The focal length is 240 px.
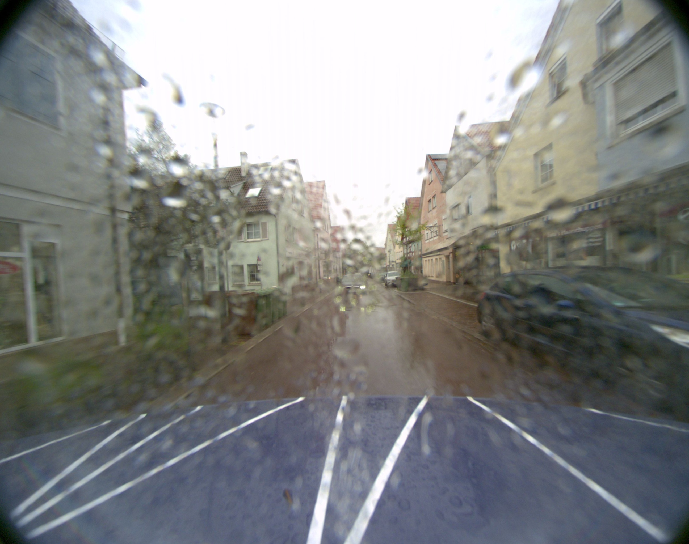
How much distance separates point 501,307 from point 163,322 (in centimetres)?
1078

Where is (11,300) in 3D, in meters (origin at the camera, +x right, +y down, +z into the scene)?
(-5.83, 0.44, 4.21)

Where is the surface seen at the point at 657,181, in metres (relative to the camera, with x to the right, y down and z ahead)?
(6.66, -2.00, 5.17)

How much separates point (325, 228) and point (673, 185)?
30.3 meters

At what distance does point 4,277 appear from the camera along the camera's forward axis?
394 centimetres

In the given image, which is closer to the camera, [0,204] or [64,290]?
[0,204]

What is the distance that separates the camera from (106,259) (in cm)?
532

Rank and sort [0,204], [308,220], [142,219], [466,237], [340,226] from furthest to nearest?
1. [340,226]
2. [308,220]
3. [466,237]
4. [142,219]
5. [0,204]

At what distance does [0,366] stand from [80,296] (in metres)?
1.46

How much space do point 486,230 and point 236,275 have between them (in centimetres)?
1688

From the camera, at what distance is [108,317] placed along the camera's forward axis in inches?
208

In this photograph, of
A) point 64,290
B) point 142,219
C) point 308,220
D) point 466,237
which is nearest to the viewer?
point 64,290

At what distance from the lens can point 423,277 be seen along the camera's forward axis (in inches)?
1158

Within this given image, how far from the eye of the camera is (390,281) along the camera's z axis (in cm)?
2347

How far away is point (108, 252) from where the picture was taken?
518 centimetres

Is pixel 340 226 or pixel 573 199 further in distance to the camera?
pixel 340 226

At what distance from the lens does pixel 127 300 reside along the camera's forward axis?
18.7ft

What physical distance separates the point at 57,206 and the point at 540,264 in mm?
14264

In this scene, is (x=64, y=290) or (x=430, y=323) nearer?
(x=64, y=290)

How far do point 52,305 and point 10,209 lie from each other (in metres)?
1.77

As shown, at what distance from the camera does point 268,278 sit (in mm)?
17403

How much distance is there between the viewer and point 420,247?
113ft

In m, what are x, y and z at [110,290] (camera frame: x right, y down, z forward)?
(-5.19, 0.36, 5.34)
